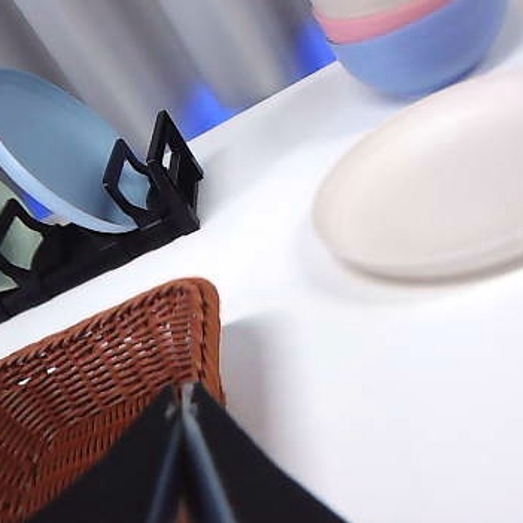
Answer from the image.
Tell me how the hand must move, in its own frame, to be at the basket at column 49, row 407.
Left: 89 millimetres; down: 175 millimetres; forward: 282 millimetres.
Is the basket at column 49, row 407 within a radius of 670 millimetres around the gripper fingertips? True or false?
True.
